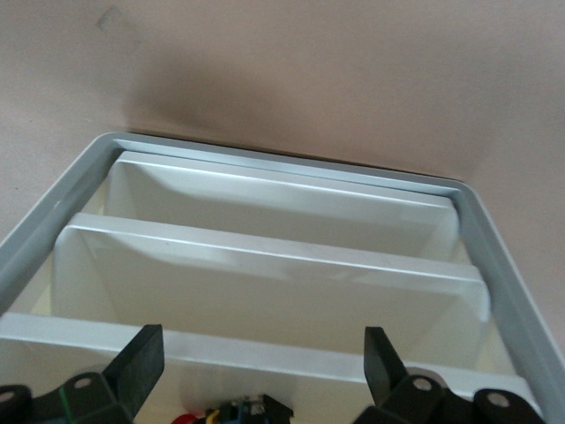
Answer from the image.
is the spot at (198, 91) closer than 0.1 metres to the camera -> Nope
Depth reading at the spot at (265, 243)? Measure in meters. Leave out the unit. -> 0.208
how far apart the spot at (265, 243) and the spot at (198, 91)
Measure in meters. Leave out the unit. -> 0.116
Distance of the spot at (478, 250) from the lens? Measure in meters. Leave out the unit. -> 0.223
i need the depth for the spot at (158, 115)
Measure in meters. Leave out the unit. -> 0.250
